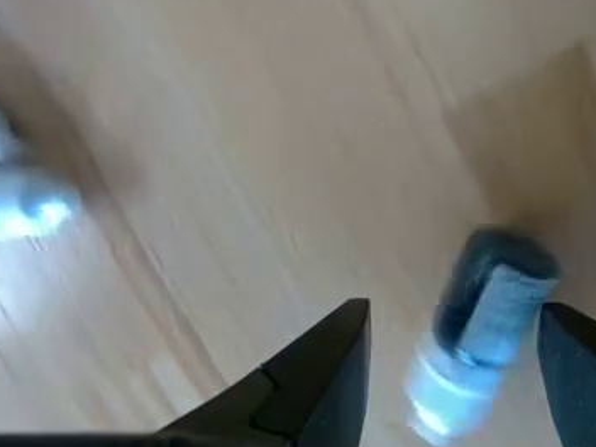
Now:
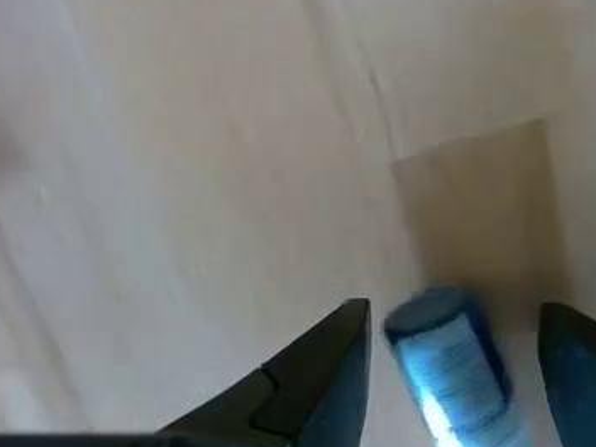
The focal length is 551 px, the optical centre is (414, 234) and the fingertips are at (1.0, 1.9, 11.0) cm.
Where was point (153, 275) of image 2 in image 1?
[260, 259]
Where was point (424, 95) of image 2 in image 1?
[463, 46]
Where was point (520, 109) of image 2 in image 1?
[556, 38]
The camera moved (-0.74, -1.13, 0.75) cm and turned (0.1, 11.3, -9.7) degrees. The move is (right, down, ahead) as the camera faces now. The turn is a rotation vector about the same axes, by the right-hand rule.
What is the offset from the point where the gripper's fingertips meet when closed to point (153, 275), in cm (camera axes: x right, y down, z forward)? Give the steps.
Same point in image 1: (260, 259)
Lens distortion: small
With the camera's turn undone = (260, 259) rotated by (-0.1, -11.3, 9.7) degrees = (132, 224)
Disparity in y = 224 - 275 = -51 px
Pixels from centre = 224 - 234 = -10 px
Depth = (focal length * move down - pixels from centre * move ahead) / disparity = (551 * (-1.13) - (-10) * 0.75) / (-51) = (-622.63 - (-7.5)) / (-51) = -615.13 / (-51) = 12.1 cm
Right of the camera = (x - centre x) * depth / focal length = (153 - 414) * 12.1 / 551 = -5.7 cm
Down from the camera = (y - centre y) * depth / focal length = (275 - 234) * 12.1 / 551 = 0.9 cm
Offset = (right, down, depth) - fingertips = (-5.7, 0.9, 12.1) - (1.0, 1.9, 11.0) = (-6.7, -1.0, 1.1) cm
If I closed now, would that point be between the fingertips? no
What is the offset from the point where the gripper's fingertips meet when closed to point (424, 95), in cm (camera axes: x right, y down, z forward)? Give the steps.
Same point in image 1: (463, 46)
Lens distortion: small
With the camera's turn undone = (463, 46) rotated by (-0.1, -11.3, 9.7) degrees = (385, 49)
Disparity in y = 49 - 95 = -46 px
Pixels from centre = 49 - 234 = -185 px
Depth = (focal length * move down - pixels from centre * move ahead) / disparity = (551 * (-1.13) - (-185) * 0.75) / (-46) = (-622.63 - (-138.75)) / (-46) = -483.88 / (-46) = 10.5 cm
Right of the camera = (x - centre x) * depth / focal length = (424 - 414) * 10.5 / 551 = 0.2 cm
Down from the camera = (y - centre y) * depth / focal length = (95 - 234) * 10.5 / 551 = -2.6 cm
Offset = (right, down, depth) - fingertips = (0.2, -2.6, 10.5) - (1.0, 1.9, 11.0) = (-0.8, -4.5, -0.5) cm
If I closed now, would that point be between the fingertips? no
